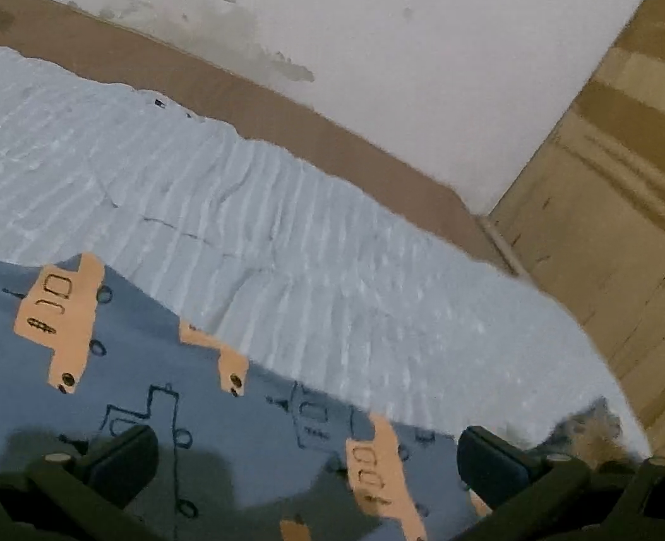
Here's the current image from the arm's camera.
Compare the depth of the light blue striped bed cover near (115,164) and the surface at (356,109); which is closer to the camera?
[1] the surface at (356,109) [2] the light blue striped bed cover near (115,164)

[2]

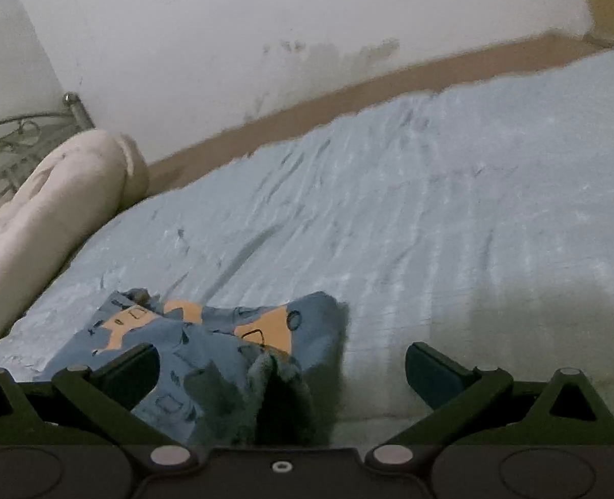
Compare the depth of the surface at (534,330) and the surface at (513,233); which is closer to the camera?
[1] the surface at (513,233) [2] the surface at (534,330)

[2]

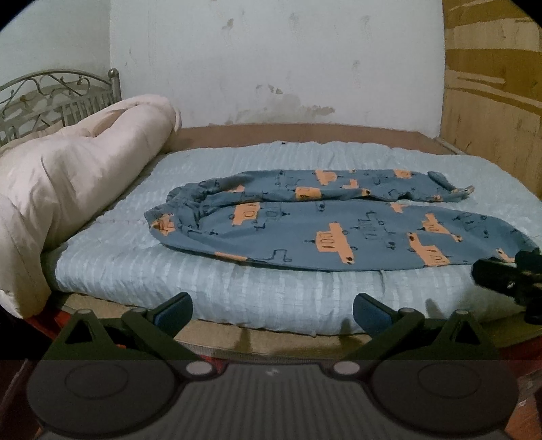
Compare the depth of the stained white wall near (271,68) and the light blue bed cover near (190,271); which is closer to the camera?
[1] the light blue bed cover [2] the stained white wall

[1]

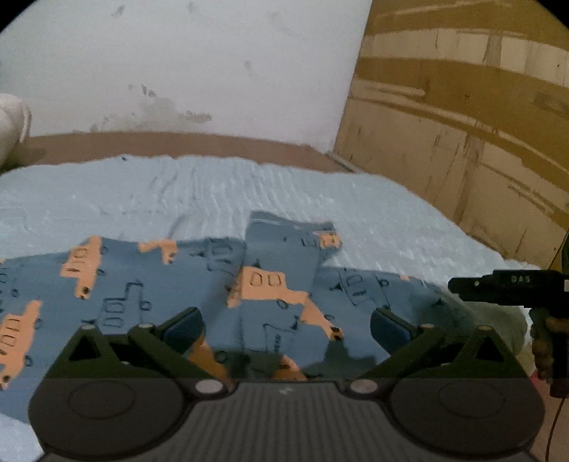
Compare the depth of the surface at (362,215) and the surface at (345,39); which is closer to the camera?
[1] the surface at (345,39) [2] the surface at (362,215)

[2]

